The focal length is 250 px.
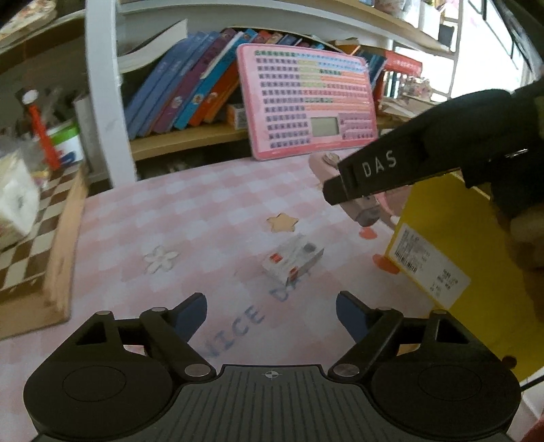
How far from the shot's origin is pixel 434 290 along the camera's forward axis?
20.6cm

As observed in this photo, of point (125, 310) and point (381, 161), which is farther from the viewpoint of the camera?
point (125, 310)

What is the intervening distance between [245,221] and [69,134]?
1.141ft

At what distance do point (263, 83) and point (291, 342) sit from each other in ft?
1.286

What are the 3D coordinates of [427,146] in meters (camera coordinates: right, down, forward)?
(0.046, -0.026, 0.061)

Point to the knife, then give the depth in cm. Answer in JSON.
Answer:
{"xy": [364, 207], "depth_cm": 16.1}

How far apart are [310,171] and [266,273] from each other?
0.225m

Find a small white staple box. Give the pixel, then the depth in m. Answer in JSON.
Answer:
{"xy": [294, 260], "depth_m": 0.227}

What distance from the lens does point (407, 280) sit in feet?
0.758

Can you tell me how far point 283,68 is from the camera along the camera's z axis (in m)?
0.385

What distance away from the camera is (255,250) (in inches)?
10.04

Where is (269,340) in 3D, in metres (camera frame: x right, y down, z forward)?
(-0.002, 0.080, 0.182)

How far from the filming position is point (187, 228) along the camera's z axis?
0.901ft

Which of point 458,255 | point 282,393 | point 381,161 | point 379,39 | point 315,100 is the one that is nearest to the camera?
point 282,393

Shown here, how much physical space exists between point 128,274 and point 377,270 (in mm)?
249

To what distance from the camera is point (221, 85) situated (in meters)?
0.405

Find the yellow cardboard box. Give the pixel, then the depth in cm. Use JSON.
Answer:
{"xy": [452, 252], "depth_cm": 18.0}

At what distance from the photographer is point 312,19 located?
0.490 metres

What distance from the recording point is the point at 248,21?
0.448m

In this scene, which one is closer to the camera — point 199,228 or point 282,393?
point 282,393
